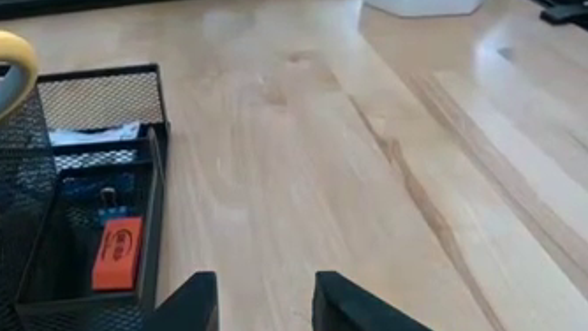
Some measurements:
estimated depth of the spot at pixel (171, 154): 384 mm.
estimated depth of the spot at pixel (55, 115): 387 mm.
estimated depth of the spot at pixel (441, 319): 262 mm.
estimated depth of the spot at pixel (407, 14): 594 mm.
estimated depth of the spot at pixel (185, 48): 548 mm.
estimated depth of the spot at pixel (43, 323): 223 mm.
